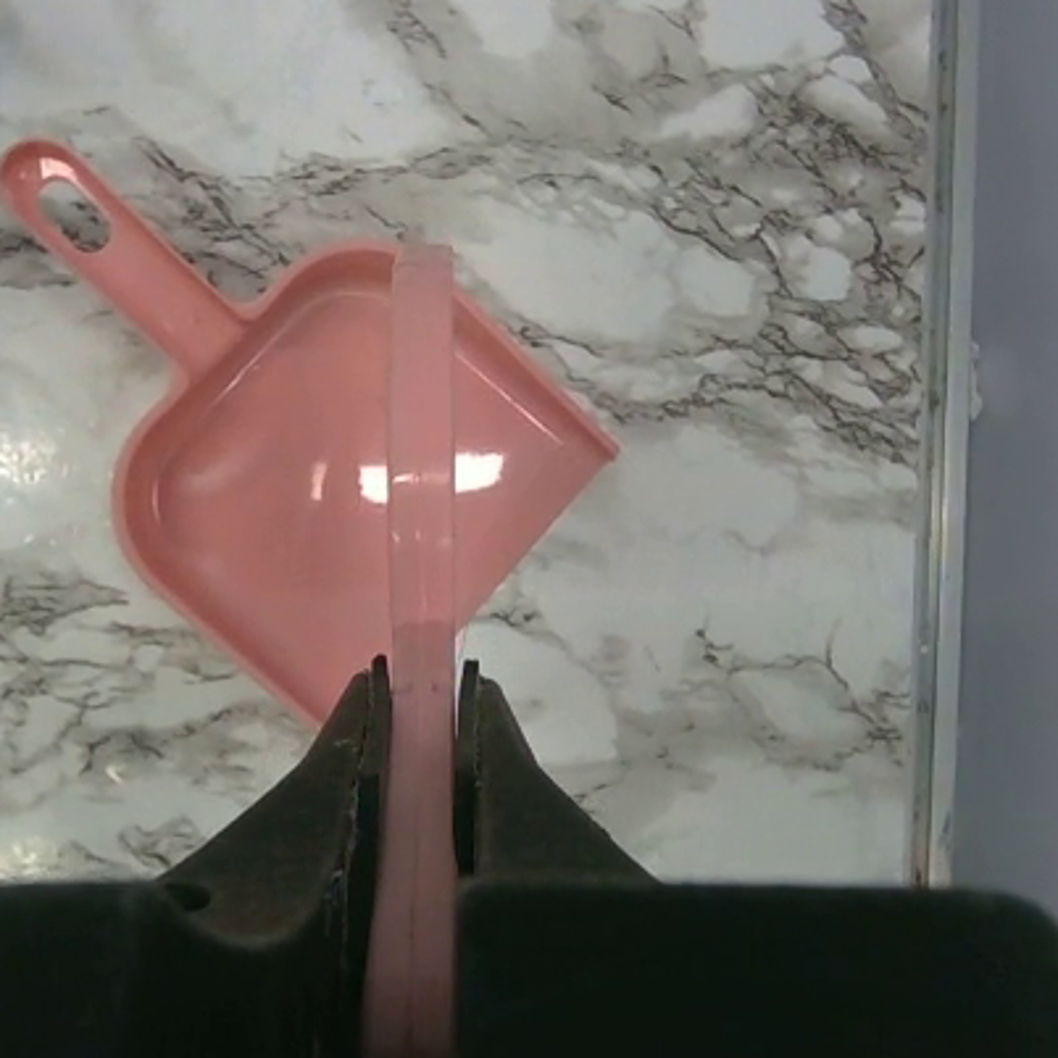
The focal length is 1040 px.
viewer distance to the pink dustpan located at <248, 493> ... 0.35 m
